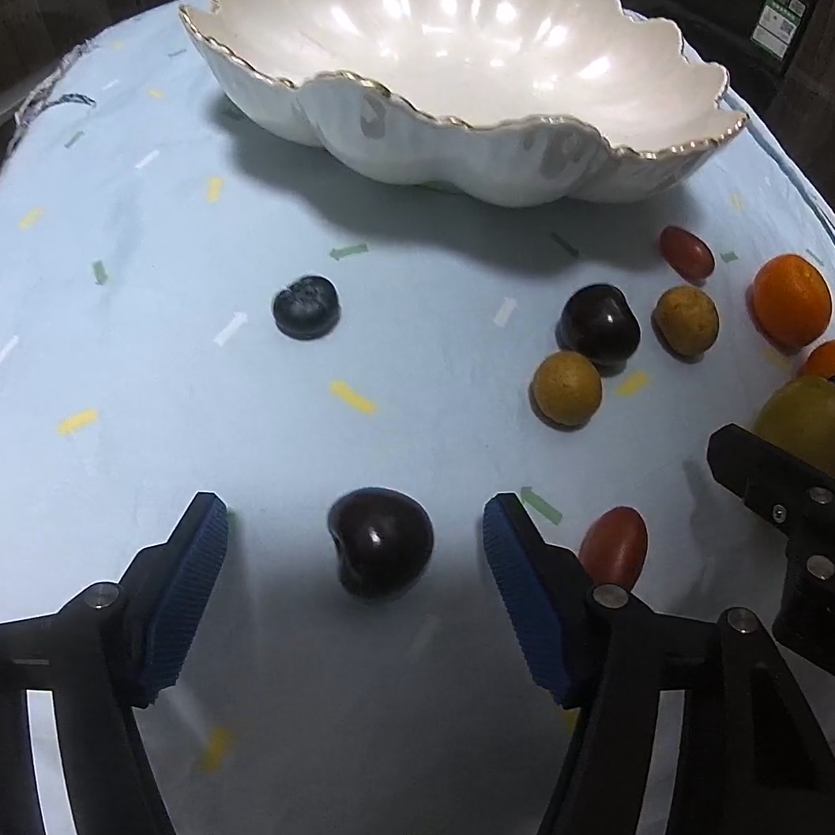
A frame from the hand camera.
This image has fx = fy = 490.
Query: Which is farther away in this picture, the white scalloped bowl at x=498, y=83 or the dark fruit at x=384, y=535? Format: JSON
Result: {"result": "white scalloped bowl"}
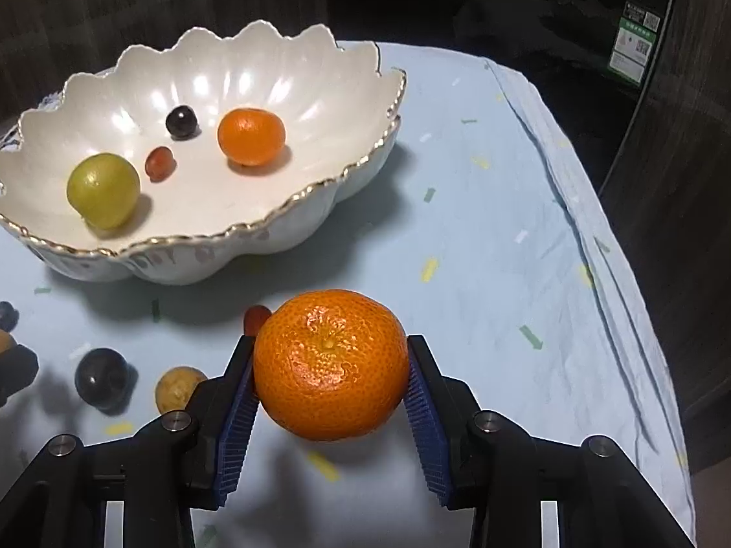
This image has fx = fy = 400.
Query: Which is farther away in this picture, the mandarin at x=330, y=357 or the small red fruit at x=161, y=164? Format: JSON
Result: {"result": "small red fruit"}
